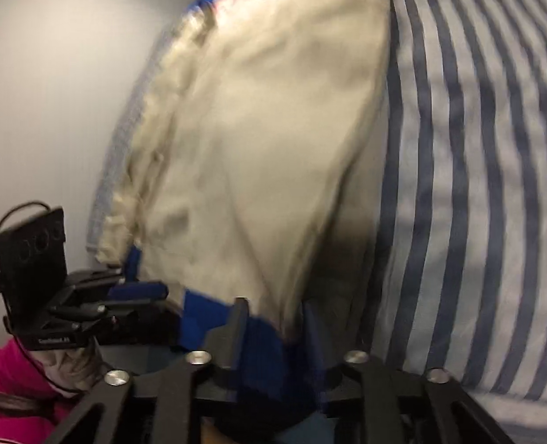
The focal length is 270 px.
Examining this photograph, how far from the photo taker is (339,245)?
5.47 inches

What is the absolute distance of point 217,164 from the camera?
0.232m

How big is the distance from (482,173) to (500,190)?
1.3cm

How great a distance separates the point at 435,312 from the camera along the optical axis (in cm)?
10.5

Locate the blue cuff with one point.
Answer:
[255, 331]

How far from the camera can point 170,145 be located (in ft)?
1.053

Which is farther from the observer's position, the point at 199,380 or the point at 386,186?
the point at 386,186

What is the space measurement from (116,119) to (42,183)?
277 mm

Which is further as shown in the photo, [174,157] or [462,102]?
[174,157]

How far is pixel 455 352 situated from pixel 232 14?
0.518 m

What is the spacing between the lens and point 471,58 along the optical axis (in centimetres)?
11.4

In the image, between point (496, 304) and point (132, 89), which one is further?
point (132, 89)

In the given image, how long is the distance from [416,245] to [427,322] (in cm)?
3.8

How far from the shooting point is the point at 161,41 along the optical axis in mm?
657

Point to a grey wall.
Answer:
(38, 73)

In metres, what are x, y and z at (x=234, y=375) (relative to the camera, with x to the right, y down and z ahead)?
(-0.011, 0.043, 0.069)

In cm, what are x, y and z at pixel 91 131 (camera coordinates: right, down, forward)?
(-50.1, -25.7, 60.3)

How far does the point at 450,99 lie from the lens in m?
0.122

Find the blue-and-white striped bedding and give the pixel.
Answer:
(504,162)

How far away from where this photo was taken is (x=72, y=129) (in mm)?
561
